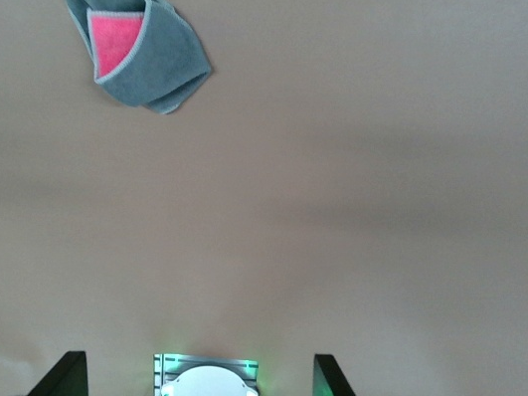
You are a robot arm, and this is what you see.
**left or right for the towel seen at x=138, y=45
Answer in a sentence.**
From the hand's current position, the towel is to the left.

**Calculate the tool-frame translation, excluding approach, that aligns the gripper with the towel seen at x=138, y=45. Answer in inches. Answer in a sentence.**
To line the gripper up with the towel seen at x=138, y=45 in its own frame, it should move 3.4 inches to the left and 8.8 inches up.

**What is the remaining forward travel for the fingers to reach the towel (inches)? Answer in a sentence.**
Depth-wise, along the approach, the towel lies in front of the fingers by 11.3 inches.

